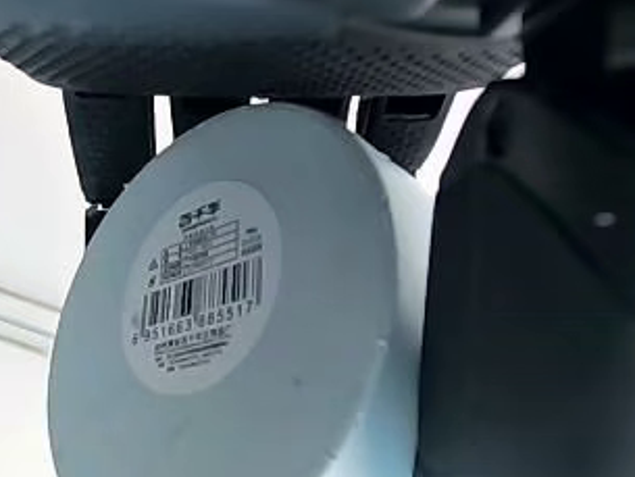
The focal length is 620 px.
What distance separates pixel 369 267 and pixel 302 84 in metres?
0.04

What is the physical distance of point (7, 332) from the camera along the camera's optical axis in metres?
0.81

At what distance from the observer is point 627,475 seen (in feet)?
0.16

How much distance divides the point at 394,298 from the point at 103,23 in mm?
41

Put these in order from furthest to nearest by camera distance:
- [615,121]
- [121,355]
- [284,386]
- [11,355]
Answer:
[11,355] → [121,355] → [284,386] → [615,121]

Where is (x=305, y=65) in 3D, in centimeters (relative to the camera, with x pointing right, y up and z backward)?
(-0.2, 2.3, -8.7)

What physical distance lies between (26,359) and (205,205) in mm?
828

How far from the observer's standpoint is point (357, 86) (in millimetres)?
96

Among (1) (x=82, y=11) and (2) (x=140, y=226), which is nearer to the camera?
(1) (x=82, y=11)

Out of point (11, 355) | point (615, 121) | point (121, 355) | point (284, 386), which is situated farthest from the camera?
point (11, 355)

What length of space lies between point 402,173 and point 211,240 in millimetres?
29

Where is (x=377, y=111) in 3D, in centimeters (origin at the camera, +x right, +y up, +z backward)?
(1.2, 2.5, -12.5)

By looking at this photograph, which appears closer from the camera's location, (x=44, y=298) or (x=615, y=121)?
(x=615, y=121)

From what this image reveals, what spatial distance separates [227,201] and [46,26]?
0.118 ft

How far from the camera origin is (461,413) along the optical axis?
0.06 metres

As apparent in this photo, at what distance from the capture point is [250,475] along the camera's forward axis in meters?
0.07

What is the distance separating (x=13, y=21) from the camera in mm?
62

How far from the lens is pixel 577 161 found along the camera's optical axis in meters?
0.05

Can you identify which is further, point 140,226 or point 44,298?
point 44,298

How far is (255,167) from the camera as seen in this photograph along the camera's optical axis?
0.299 feet

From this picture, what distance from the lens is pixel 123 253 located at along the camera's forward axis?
0.10m

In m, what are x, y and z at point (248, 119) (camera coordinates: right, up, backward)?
(-0.011, 0.018, -0.096)
